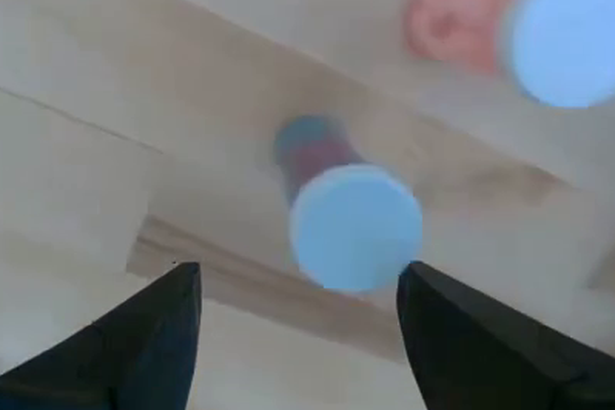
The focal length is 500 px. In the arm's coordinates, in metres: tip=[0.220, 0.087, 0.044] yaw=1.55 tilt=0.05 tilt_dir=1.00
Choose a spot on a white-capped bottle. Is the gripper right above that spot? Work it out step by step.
White-capped bottle: at (350, 219)
Where the gripper would land: (305, 281)
Gap right in the image ≈ 0.008 m
Gap up in the image ≈ 0.016 m
Image right, in the arm's axes = (cos(yaw), sin(yaw)) = (cos(1.55), sin(1.55)) = (0.021, 1.000)
Image up, in the arm's axes = (-sin(yaw), cos(yaw)) = (-1.000, 0.021)
Move = gap right * image right + gap up * image up = 0.008 * (0.021, 1.000) + 0.016 * (-1.000, 0.021) = (-0.016, 0.008) m
New position = tip + move = (0.220, 0.087) + (-0.016, 0.008) = (0.204, 0.095) m
Length of the move = sqrt((-0.016)^2 + 0.008^2) = 0.018 m
Lined up (within 0.02 m)? 0.018 < 0.02, so yes
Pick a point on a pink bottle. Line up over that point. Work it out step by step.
Pink bottle: at (543, 19)
Where the gripper would land: (305, 281)
Gap right in the image ≈ 0.041 m
Gap up in the image ≈ 0.054 m
Image right, in the arm's axes = (cos(yaw), sin(yaw)) = (cos(1.55), sin(1.55)) = (0.021, 1.000)
Image up, in the arm's axes = (-sin(yaw), cos(yaw)) = (-1.000, 0.021)
Move = gap right * image right + gap up * image up = 0.041 * (0.021, 1.000) + 0.054 * (-1.000, 0.021) = (-0.053, 0.042) m
New position = tip + move = (0.220, 0.087) + (-0.053, 0.042) = (0.167, 0.129) m
Length of the move = sqrt((-0.053)^2 + 0.042^2) = 0.068 m
Lined up before the move (within 0.02 m)? 0.068 >= 0.02, so no
